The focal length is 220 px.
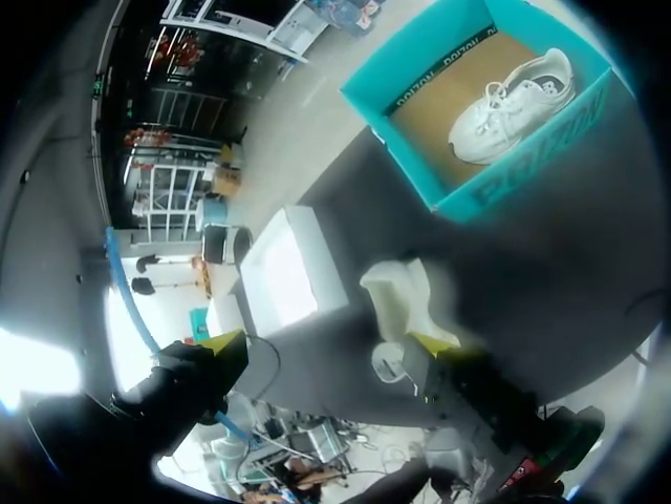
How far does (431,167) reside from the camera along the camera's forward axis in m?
0.360

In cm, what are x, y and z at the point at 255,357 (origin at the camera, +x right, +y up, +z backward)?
(-37.9, -53.8, -101.3)

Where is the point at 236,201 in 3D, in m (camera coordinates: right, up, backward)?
(-1.441, 0.816, -3.189)

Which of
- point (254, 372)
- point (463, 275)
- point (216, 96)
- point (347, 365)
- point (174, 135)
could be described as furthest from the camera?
point (216, 96)

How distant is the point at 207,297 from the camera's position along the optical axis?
163.62 inches

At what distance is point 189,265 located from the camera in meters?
4.162

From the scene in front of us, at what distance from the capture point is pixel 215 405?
7.1 cm

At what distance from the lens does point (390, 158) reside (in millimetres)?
431

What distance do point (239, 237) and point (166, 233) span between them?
143.99 inches

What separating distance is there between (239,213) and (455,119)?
3.203 metres

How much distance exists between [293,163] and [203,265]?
3569 mm

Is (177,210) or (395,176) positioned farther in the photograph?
(177,210)

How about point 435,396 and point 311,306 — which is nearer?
point 435,396

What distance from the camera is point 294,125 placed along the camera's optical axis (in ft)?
6.608

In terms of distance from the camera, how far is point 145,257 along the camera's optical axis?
3.501m

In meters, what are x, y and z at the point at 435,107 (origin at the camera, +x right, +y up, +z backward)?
(0.211, 0.287, -0.330)

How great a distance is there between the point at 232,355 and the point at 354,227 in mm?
450

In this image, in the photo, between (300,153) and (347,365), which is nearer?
(347,365)

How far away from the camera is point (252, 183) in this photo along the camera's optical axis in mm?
2732

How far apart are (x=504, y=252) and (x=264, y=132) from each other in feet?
9.673

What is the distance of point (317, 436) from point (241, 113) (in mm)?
4732

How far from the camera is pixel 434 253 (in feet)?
1.229

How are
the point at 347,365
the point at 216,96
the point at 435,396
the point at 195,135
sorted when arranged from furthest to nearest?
the point at 216,96 > the point at 195,135 > the point at 347,365 > the point at 435,396
